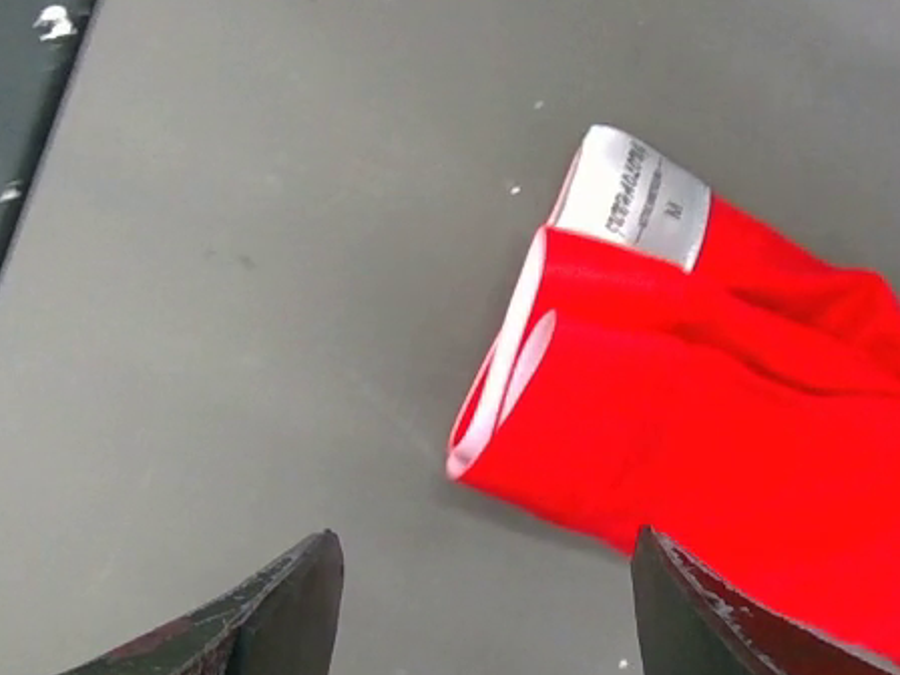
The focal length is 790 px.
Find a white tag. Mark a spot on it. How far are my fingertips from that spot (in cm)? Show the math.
Where the fingertips would meet: at (486, 549), depth ≈ 14.9 cm
White tag: at (629, 195), depth ≈ 19.0 cm
Forward = object depth - fingertip depth = 19.0 - 14.9 = 4.1 cm
Right of the fingertips ≈ 3.4 cm
Down from the fingertips ≈ -8.0 cm
Total distance = √(forward² + right² + down²) = √(4.1² + 3.4² + (-8.0)²) = 9.6 cm
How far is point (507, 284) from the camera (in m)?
0.206
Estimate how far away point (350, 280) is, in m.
0.197
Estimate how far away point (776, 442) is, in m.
0.197
